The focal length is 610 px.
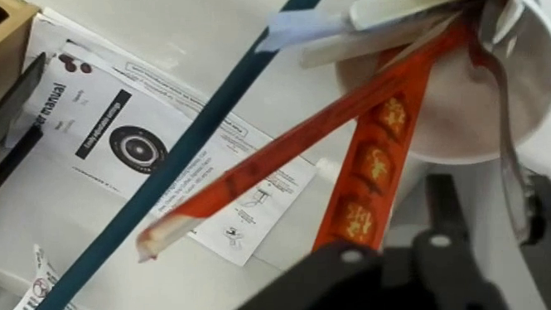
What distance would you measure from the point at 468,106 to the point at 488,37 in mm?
31

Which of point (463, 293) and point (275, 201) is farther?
point (275, 201)

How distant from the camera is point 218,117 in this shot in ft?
0.740

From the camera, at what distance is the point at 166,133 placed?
444 millimetres

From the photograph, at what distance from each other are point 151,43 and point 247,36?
0.066 meters

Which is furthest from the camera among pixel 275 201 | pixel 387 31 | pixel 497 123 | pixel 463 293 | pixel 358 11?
pixel 275 201

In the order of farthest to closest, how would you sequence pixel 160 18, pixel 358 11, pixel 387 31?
pixel 160 18, pixel 387 31, pixel 358 11

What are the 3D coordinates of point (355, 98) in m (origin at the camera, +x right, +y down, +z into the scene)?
(0.031, -0.022, 0.231)

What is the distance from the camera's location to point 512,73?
0.241 meters

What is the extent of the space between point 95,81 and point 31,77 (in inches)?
1.50

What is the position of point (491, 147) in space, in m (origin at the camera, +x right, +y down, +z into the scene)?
(0.089, -0.003, 0.242)

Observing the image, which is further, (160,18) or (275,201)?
(275,201)

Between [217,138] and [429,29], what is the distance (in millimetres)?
228

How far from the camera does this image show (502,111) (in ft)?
0.758

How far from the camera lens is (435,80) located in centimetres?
26.3

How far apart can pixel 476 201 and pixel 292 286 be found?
0.271m

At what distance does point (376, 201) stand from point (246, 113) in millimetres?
198

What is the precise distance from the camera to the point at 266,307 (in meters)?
0.105

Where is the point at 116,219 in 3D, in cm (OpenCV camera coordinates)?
(-5.9, 2.4, 24.3)

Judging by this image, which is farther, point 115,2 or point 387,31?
point 115,2

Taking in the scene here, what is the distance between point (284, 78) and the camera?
39.1 cm

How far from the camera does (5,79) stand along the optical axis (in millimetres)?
415

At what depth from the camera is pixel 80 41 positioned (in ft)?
1.349
